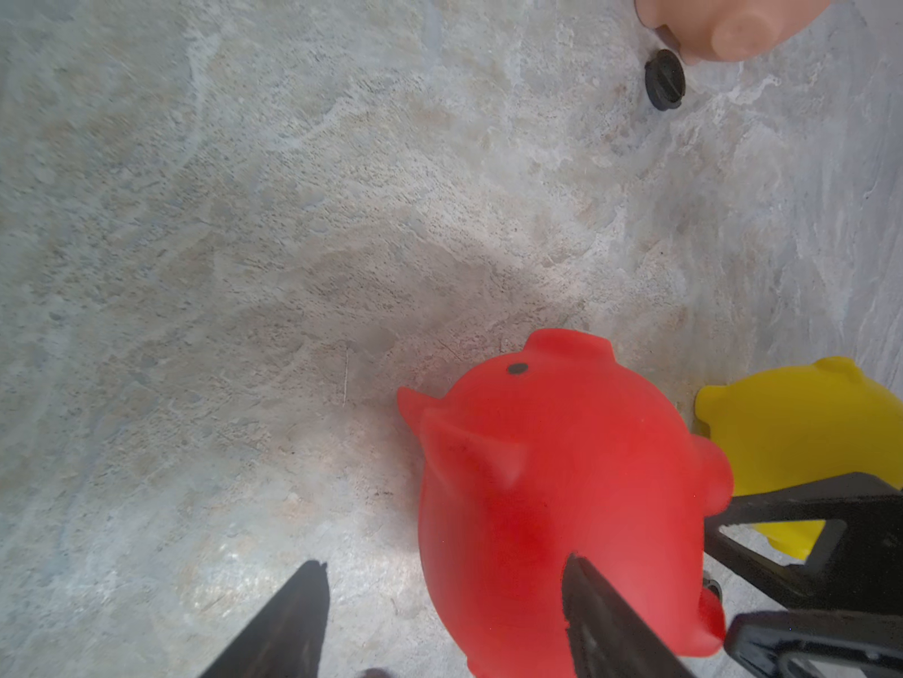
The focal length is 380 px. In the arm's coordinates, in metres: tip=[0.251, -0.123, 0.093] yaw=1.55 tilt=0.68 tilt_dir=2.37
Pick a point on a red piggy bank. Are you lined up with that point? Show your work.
Red piggy bank: at (568, 464)
Spot straight below the gripper: (359, 481)
Error right in the picture ≈ 0.035 m
Error up in the picture ≈ 0.022 m
Picture right, in the arm's axes = (cos(yaw), sin(yaw)) = (cos(1.55), sin(1.55)) = (0.021, 1.000)
Picture up, in the arm's axes = (-sin(yaw), cos(yaw)) = (-1.000, 0.021)
Move = error right · picture right + error up · picture up = 0.035 · (0.021, 1.000) + 0.022 · (-1.000, 0.021) = (-0.021, 0.035) m
New position = tip + move = (0.251, -0.123) + (-0.021, 0.035) = (0.230, -0.088) m
Length of the move = √((-0.021)² + 0.035²) = 0.041 m
Lined up (within 0.02 m)? 0.041 ≥ 0.02, so no
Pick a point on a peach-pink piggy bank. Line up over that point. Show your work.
Peach-pink piggy bank: at (719, 29)
Spot straight below the gripper: (359, 481)
Error right in the picture ≈ 0.193 m
Error up in the picture ≈ 0.225 m
Picture right, in the arm's axes = (cos(yaw), sin(yaw)) = (cos(1.55), sin(1.55)) = (0.021, 1.000)
Picture up, in the arm's axes = (-sin(yaw), cos(yaw)) = (-1.000, 0.021)
Move = error right · picture right + error up · picture up = 0.193 · (0.021, 1.000) + 0.225 · (-1.000, 0.021) = (-0.221, 0.198) m
New position = tip + move = (0.251, -0.123) + (-0.221, 0.198) = (0.030, 0.075) m
Length of the move = √((-0.221)² + 0.198²) = 0.297 m
Already lined up (within 0.02 m)? 0.297 ≥ 0.02, so no
